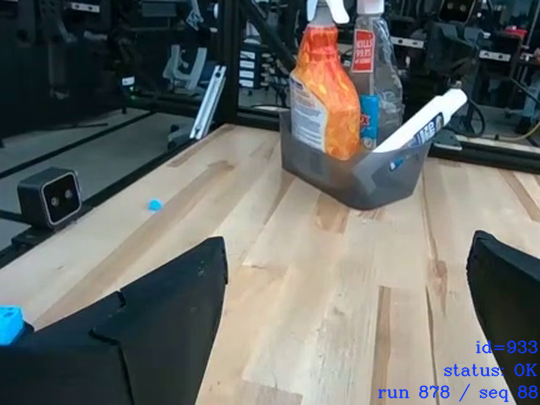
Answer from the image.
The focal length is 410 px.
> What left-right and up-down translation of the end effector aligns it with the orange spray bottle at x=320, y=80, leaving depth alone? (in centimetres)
left 0.4, then up 0.7
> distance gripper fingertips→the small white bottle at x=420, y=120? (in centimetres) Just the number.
43.9
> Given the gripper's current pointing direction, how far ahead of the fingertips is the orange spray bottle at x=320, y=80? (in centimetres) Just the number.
40.7
